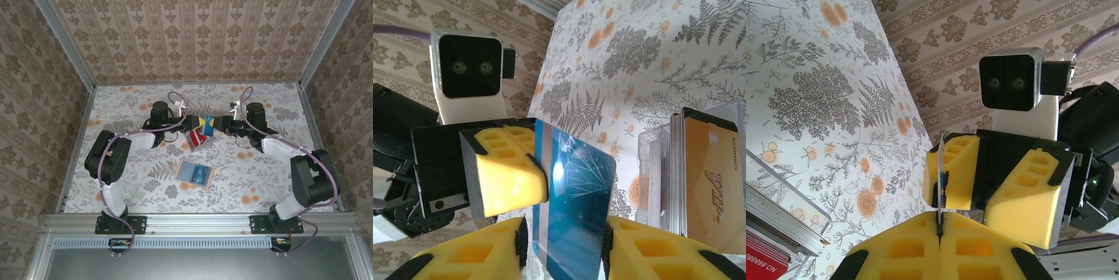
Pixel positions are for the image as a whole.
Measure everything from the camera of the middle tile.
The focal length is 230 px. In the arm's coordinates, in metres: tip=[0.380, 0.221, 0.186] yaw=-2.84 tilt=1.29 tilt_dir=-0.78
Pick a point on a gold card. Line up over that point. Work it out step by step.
Gold card: at (711, 181)
Spot straight below the gripper: (570, 227)
Error right in the image ≈ 0.015 m
Error up in the image ≈ 0.037 m
Image right, in the arm's axes = (cos(yaw), sin(yaw)) = (cos(-2.84), sin(-2.84)) = (-0.955, -0.297)
Image up, in the arm's axes = (-sin(yaw), cos(yaw)) = (0.297, -0.955)
Move = error right × image right + error up × image up = 0.015 × (-0.955, -0.297) + 0.037 × (0.297, -0.955) = (-0.003, -0.040) m
Goal = tip + move = (0.380, 0.221) + (-0.003, -0.040) = (0.377, 0.181) m
Distance to move = √((-0.003)² + (-0.040)²) = 0.040 m
Lined up to begin with (within 0.02 m)? 0.040 ≥ 0.02, so no
